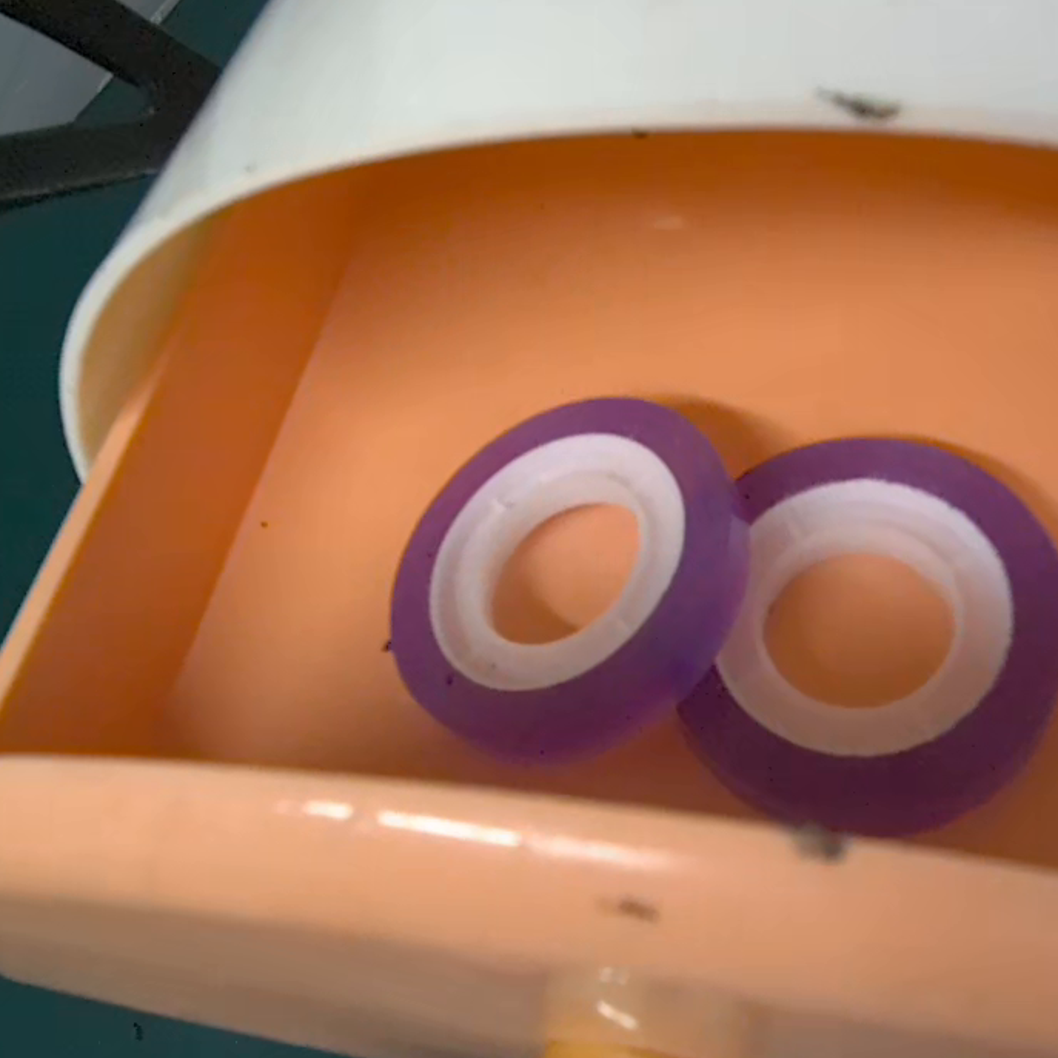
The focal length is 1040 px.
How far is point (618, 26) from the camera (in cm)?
9.9
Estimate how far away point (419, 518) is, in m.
0.14
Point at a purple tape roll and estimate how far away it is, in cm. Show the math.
Pixel: (558, 699)
Edge pixels: (441, 719), (707, 441)
Span in the image = √((707 - 441)² + (719 - 441)²) = 385 px
Real span ≈ 4.8 cm
Depth = focal length · real span / span in the image = 1040 · 4.8 / 385 = 13.0 cm
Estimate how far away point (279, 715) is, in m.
0.15
